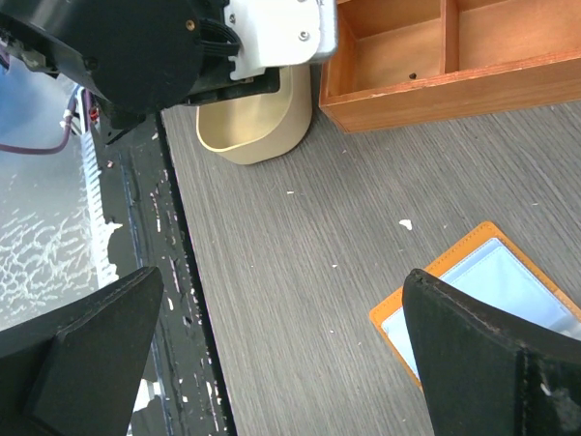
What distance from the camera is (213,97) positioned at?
309 mm

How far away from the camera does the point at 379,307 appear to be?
0.295 m

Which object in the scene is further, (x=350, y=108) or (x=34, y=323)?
(x=350, y=108)

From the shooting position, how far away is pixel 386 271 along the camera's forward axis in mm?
302

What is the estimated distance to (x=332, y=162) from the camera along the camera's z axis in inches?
13.76

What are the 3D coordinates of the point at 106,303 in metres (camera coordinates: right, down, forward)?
(-0.048, 0.022, 0.108)

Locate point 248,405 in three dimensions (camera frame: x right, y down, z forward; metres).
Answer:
(-0.033, 0.150, 0.329)

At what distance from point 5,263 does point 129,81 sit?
1.751ft

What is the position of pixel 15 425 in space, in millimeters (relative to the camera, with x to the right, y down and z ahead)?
(-47, 36, 70)

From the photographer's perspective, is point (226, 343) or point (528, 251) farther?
point (226, 343)

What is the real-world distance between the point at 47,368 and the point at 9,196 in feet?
2.169

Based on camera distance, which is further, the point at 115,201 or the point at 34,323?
the point at 115,201

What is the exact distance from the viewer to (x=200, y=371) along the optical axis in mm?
361

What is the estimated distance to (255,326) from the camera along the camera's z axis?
0.346 m

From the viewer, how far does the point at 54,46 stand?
0.180 m

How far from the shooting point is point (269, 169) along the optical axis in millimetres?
382

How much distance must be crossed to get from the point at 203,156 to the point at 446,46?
0.821ft

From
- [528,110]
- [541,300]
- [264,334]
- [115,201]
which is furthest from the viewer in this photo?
[115,201]

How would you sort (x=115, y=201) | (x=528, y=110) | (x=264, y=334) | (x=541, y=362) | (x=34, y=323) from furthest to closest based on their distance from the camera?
(x=115, y=201), (x=264, y=334), (x=528, y=110), (x=34, y=323), (x=541, y=362)

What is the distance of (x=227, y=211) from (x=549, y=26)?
287 millimetres

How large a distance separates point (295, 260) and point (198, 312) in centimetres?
10.9

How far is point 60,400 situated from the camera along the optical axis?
0.084 metres

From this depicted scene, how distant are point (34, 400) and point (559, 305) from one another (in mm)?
259
